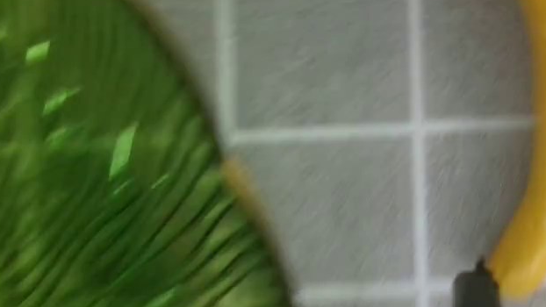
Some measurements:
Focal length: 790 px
Report the depth value at point <116, 103>. I need it in metres. Tell me briefly. -> The distance between the lens and point <116, 103> is 0.200 m.
What's the 3D distance point <332, 194> to point <5, 65>? I need it in metres. Tell me briefly. -> A string stretched from point <332, 194> to point <5, 65> would measure 0.085 m.
What distance is point <332, 194> from the camera at? I need it in metres. Tell me briefly. -> The z-distance from the camera to point <332, 194> is 0.200 m.
Please tell me the depth of point <5, 65> as seen from the camera. I need it in metres. Tell me briefly. -> Seen from the camera, point <5, 65> lies at a depth of 0.202 m.
